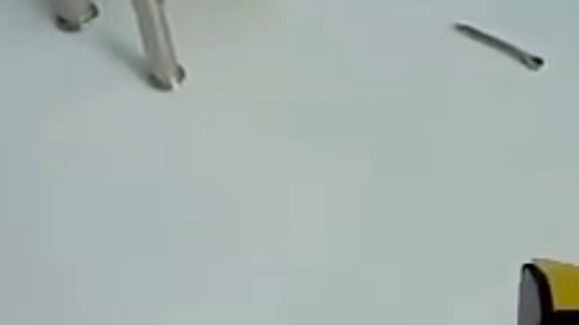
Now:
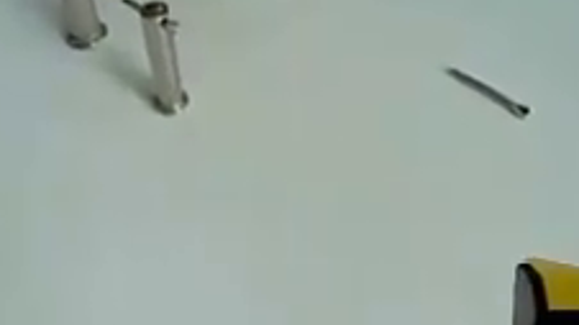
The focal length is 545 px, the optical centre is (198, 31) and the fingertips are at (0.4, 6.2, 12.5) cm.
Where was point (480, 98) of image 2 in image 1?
[490, 52]
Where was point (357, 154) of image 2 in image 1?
[364, 120]
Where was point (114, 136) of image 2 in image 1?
[108, 119]
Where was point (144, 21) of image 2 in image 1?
out of view
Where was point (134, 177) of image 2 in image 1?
[131, 159]
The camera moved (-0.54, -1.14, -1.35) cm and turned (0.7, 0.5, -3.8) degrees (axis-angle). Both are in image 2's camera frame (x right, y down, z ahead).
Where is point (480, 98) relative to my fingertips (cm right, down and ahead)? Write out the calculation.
Same point in image 1: (490, 52)
Lens distortion: too large to triangulate
Depth by eye ≈ 26.8 cm
Right of the camera ≈ 15.4 cm
Down from the camera ≈ 3.7 cm
Offset = (right, down, depth) − fingertips = (15.4, 3.7, 26.8) − (0.4, 6.2, 12.5) = (15.0, -2.5, 14.3) cm
Would the fingertips close on that exact spot? no
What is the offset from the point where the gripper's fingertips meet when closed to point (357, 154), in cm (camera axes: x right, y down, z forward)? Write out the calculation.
Same point in image 1: (364, 120)
Lens distortion: too large to triangulate
Depth by eye ≈ 25.1 cm
Right of the camera ≈ 7.7 cm
Down from the camera ≈ 6.0 cm
Offset = (right, down, depth) − fingertips = (7.7, 6.0, 25.1) − (0.4, 6.2, 12.5) = (7.3, -0.2, 12.6) cm
Would the fingertips close on that exact spot? no
